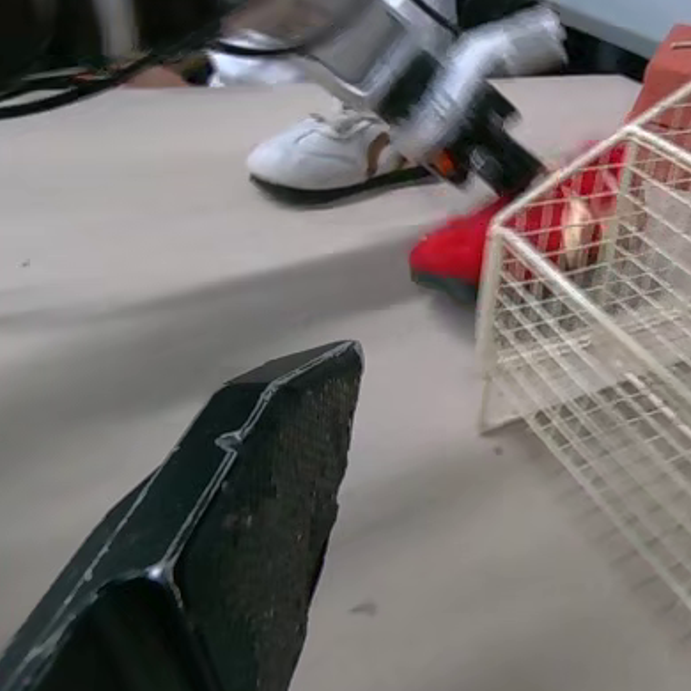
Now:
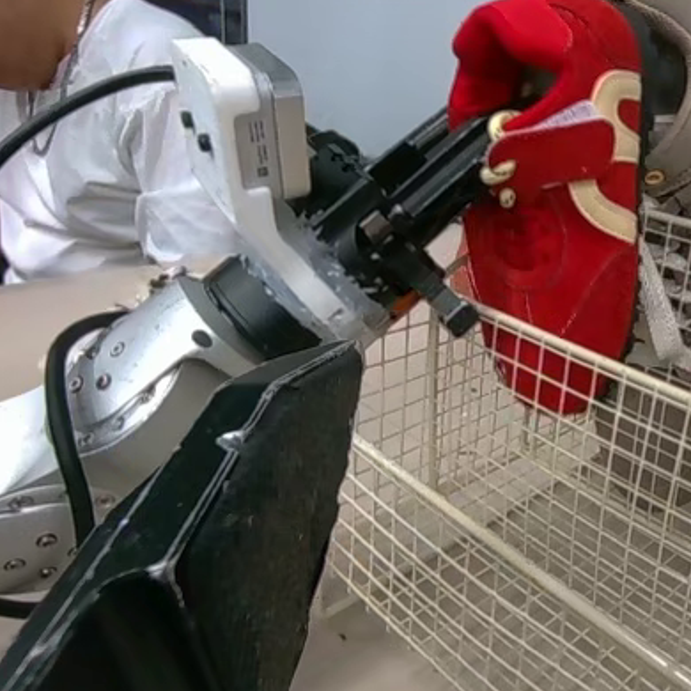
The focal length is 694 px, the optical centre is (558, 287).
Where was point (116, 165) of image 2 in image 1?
out of view
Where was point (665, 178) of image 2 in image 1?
out of view
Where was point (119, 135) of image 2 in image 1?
out of view
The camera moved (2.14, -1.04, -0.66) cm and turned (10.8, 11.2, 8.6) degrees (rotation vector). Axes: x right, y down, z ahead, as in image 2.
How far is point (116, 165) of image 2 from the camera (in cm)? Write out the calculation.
Match in image 1: out of view, so can't triangulate
Depth by eye ≈ 81.4 cm
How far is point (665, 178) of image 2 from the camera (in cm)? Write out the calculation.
Match in image 1: out of view, so can't triangulate
Depth by eye ≈ 28.2 cm
